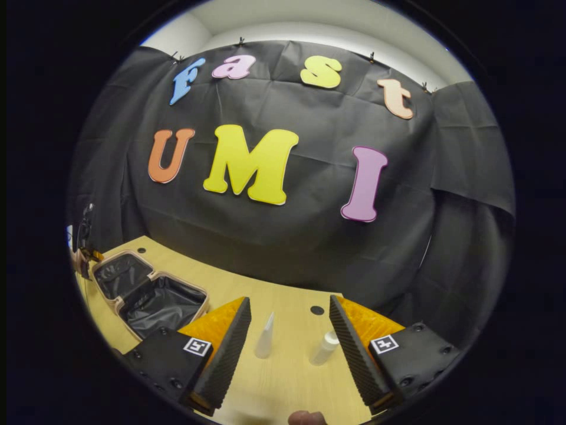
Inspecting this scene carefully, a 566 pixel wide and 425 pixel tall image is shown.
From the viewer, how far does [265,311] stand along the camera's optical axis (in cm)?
56.7

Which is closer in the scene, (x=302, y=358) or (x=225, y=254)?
(x=302, y=358)

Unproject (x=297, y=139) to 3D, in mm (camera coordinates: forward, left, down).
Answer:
(698, -54, -319)

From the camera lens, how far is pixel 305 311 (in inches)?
23.66

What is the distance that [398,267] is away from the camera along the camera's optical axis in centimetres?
73.3

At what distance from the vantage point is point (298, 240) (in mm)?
755

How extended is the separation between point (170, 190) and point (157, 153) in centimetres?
23.2

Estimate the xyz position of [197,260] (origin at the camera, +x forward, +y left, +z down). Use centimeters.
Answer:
(81.5, 39.9, 24.1)

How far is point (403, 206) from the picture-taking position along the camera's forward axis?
68.9 centimetres

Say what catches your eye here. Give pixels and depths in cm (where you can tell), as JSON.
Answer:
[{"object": "tapered white tube", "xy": [265, 337]}, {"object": "round-capped white bottle", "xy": [324, 348], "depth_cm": 33.2}]

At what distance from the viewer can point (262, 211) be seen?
0.75 m

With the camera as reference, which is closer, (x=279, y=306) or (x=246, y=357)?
(x=246, y=357)

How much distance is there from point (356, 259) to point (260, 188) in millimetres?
506

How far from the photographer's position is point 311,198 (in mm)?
718

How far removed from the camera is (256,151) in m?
0.72

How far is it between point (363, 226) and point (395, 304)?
555 millimetres

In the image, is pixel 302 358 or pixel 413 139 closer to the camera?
pixel 302 358

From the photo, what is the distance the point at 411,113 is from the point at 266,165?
71.4cm
